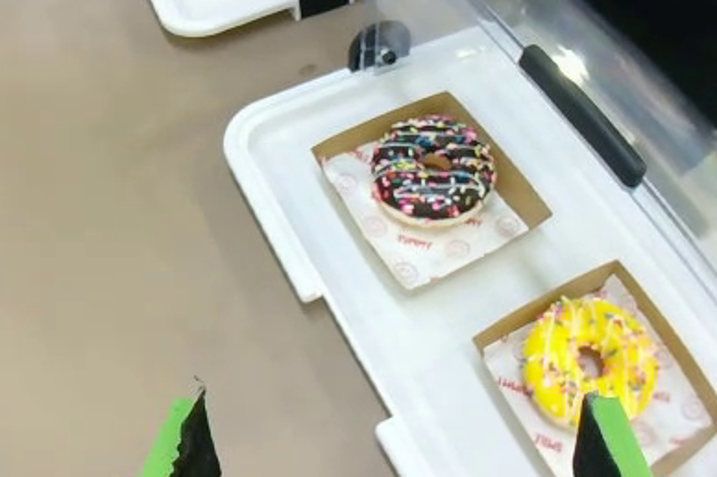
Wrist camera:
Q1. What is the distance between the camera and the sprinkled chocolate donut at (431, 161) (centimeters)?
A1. I'd estimate 49.5 cm.

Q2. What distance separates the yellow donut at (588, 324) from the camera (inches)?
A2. Looks like 16.9 in.

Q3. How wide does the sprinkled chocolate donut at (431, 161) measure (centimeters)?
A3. Around 9.1 cm across.

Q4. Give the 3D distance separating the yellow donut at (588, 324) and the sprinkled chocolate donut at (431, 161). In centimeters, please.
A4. Looks like 16.6 cm.

